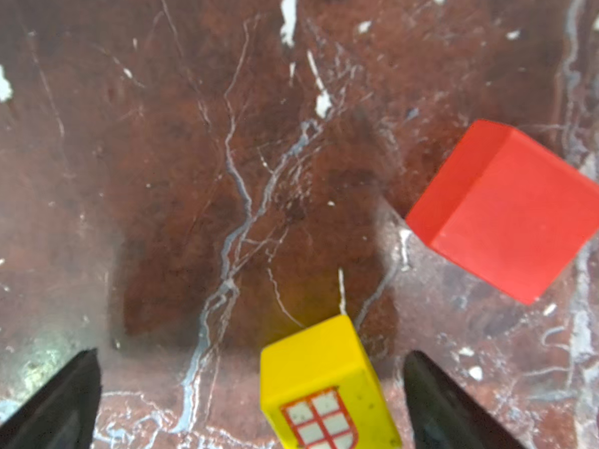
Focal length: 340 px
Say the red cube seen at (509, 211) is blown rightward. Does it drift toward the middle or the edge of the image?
the edge

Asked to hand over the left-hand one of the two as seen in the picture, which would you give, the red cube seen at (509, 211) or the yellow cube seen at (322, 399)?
the yellow cube

